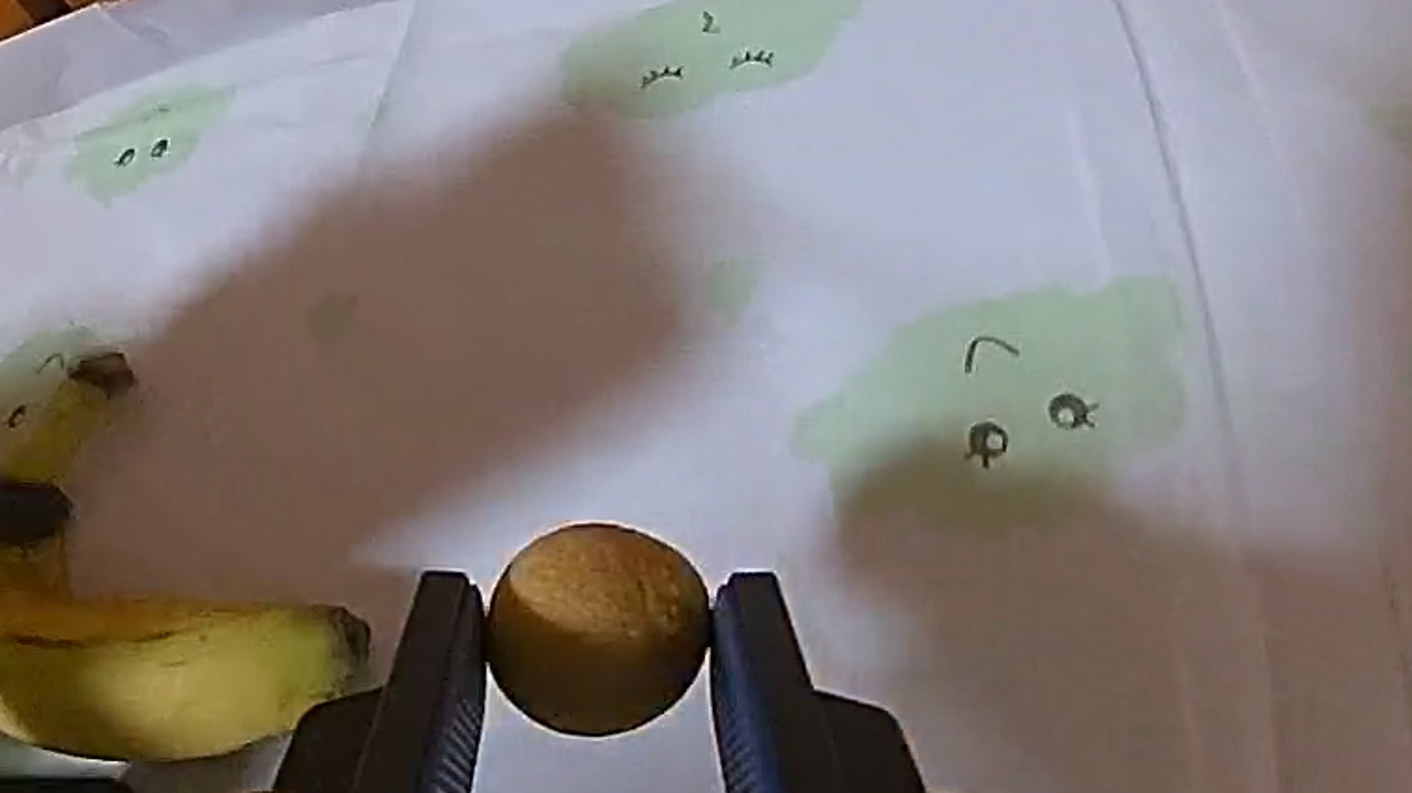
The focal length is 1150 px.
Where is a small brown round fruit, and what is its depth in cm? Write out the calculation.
Location: (603, 618)
Edge pixels: (597, 524), (597, 734)
Span in the image = 734 − 524 = 210 px
True span ≈ 2.2 cm
Depth = focal length × true span ÷ span in the image = 1150 × 2.2 ÷ 210 = 12.0 cm
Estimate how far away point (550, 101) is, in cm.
27.3
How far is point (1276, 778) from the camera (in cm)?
12.7
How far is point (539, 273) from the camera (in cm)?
23.9
